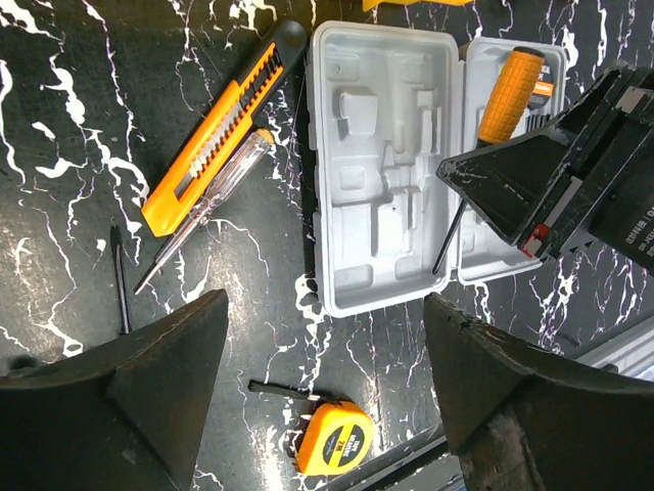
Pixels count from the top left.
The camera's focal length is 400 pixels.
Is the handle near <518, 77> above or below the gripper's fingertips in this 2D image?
In the 2D image, the handle near <518, 77> is above the gripper's fingertips.

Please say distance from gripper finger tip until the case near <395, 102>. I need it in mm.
205 millimeters.

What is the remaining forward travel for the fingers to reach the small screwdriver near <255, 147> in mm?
Roughly 131 millimeters ahead of the tips.

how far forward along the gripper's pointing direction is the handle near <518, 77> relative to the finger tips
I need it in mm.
About 144 millimeters.

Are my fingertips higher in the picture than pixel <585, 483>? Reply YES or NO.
YES.

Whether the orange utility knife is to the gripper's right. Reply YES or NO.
NO

